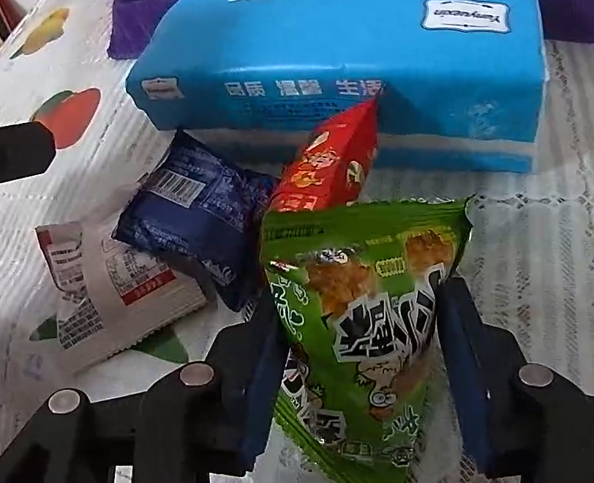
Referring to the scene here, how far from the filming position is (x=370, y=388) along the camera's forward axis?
0.329ft

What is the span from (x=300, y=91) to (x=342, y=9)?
0.032 m

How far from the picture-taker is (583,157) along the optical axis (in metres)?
0.145

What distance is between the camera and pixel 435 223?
10.9 centimetres

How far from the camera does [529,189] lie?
14.8 centimetres

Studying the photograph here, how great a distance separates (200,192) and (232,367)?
93mm

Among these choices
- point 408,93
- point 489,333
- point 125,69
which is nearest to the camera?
point 489,333

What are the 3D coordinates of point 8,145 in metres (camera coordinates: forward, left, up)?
(0.131, 0.101, 0.028)

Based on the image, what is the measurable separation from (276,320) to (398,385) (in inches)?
1.26

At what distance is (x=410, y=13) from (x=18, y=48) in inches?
17.33

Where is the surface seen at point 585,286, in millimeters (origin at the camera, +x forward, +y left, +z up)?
(126, -93, -18)

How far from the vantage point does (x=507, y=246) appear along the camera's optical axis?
0.467ft

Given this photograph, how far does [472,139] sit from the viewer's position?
0.137 m

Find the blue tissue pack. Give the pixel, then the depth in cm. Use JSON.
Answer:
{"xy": [350, 42], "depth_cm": 12.9}

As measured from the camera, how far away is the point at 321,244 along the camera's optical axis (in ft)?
0.323

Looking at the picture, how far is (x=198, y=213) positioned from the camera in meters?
0.162

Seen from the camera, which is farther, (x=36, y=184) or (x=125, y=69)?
(x=125, y=69)

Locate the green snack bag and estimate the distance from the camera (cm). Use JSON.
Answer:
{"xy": [371, 335], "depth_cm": 9.6}

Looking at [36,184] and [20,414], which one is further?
[36,184]
